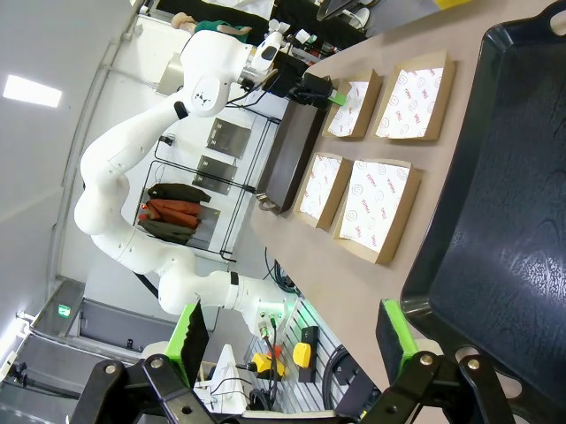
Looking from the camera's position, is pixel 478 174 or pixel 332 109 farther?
pixel 332 109

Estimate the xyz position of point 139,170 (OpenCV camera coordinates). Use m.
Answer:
(-1.898, -0.643, 3.899)

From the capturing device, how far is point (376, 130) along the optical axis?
1.754 ft

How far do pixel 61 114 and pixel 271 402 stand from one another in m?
3.436

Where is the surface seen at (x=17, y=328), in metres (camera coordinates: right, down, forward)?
(-3.065, 1.259, 2.608)

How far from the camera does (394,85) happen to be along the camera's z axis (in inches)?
19.87

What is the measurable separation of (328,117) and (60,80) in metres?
3.094

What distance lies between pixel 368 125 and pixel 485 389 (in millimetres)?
569

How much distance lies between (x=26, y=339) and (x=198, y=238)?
264.2cm

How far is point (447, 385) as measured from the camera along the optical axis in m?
0.082

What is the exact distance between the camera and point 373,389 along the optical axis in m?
0.543

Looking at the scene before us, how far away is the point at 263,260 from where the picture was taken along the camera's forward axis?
131.58 inches

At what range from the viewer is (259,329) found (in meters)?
0.964

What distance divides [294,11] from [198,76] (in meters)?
1.883

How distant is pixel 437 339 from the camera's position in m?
0.291

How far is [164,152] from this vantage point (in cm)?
392.1

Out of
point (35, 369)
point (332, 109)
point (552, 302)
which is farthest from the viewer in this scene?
point (35, 369)

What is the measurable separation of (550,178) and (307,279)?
47.8cm

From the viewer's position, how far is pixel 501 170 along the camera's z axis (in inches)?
11.35

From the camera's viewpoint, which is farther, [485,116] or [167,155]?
[167,155]

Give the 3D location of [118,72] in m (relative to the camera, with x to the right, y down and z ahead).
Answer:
(-2.134, -1.894, 3.476)

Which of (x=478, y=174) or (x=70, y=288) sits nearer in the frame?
(x=478, y=174)

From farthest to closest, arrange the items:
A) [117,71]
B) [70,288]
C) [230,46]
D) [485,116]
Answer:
[70,288]
[117,71]
[230,46]
[485,116]
